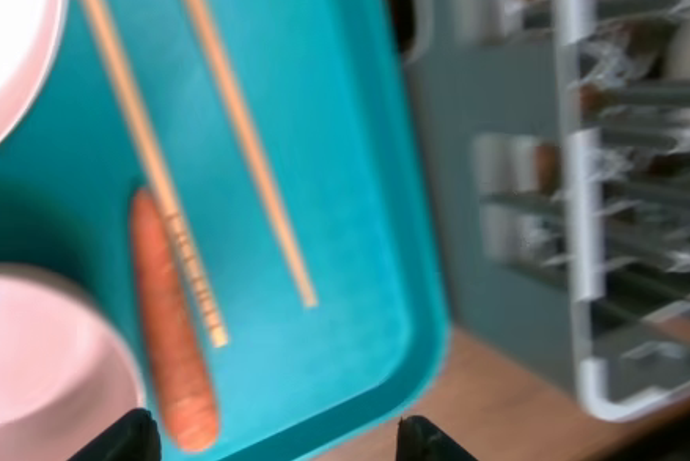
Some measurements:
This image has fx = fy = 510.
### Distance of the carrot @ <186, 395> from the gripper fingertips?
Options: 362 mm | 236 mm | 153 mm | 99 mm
153 mm

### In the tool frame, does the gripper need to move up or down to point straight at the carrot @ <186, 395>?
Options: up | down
down

